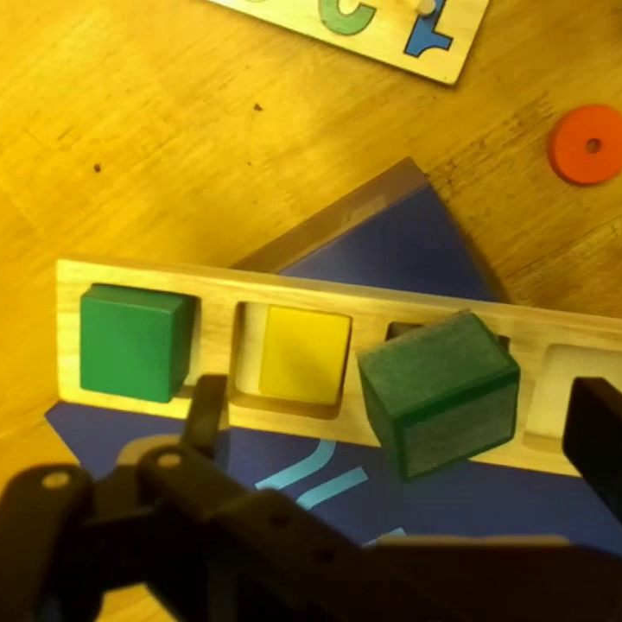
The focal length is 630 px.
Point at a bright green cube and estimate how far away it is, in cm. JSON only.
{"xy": [125, 345], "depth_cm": 20.6}
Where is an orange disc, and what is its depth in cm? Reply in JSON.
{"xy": [577, 164], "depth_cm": 30.0}
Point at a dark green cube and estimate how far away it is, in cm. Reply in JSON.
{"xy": [440, 388], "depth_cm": 17.8}
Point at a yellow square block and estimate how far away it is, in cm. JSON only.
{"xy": [306, 354], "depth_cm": 21.4}
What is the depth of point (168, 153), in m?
0.332
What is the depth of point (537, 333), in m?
0.200
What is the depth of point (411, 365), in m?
0.186
